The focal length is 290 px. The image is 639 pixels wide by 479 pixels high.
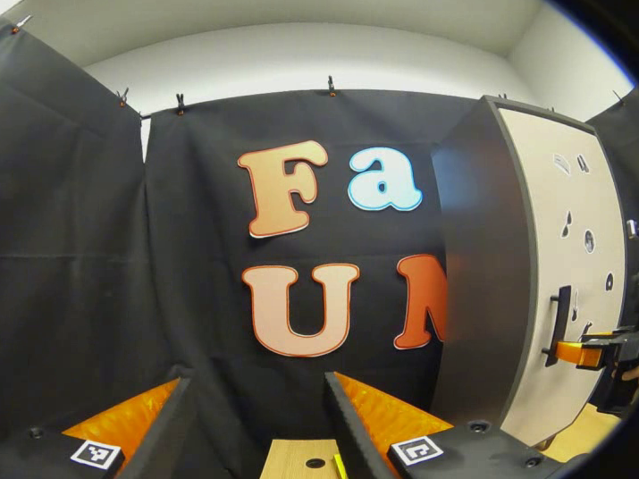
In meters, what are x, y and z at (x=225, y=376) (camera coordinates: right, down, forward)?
(-0.284, 0.511, 0.794)

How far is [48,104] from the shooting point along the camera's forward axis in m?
0.35

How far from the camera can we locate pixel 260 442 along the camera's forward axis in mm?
773

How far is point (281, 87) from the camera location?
97.4 cm

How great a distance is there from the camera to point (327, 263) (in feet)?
2.73

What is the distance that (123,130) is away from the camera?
708 millimetres

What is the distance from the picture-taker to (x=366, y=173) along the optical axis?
0.88 metres

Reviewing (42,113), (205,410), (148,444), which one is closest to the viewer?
(148,444)

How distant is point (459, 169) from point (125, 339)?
3.064 feet

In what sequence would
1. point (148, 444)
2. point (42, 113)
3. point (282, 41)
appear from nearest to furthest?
point (148, 444)
point (42, 113)
point (282, 41)

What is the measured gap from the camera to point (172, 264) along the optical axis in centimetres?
79.9

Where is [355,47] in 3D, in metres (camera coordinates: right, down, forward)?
(0.308, -1.329, 1.388)

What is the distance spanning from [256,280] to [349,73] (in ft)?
4.37

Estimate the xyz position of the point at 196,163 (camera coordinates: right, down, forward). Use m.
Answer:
(-0.412, -0.306, 0.883)

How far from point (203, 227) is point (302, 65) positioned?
1.20 m

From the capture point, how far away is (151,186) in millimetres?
827

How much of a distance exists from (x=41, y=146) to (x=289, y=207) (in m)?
0.70

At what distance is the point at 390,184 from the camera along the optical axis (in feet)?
2.88

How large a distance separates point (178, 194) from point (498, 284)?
0.93 m

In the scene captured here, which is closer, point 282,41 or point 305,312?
point 305,312

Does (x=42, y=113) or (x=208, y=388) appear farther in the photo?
(x=208, y=388)

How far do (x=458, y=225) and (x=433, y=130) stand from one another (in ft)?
1.72

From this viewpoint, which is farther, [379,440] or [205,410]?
[205,410]
